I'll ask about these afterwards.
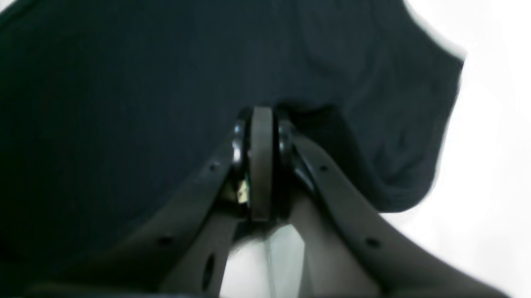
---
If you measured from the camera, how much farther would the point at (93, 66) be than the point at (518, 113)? It's 4.3 centimetres deeper.
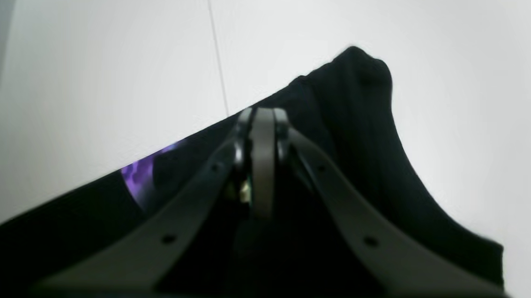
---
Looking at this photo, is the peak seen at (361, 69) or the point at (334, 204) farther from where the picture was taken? The peak seen at (361, 69) is the farther one.
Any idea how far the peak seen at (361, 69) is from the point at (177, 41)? That's roughly 19.4 centimetres.
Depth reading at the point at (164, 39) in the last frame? It's about 28.5 centimetres away.
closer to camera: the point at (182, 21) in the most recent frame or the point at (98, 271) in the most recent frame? The point at (98, 271) in the most recent frame, by the look of it.
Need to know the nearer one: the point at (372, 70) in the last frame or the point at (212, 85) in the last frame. The point at (372, 70) in the last frame is the nearer one.
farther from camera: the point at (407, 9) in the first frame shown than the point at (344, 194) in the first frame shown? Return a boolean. True
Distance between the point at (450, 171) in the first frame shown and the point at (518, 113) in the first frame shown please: Roughly 6.8 centimetres.
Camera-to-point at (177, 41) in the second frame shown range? Maybe 27.9 centimetres.
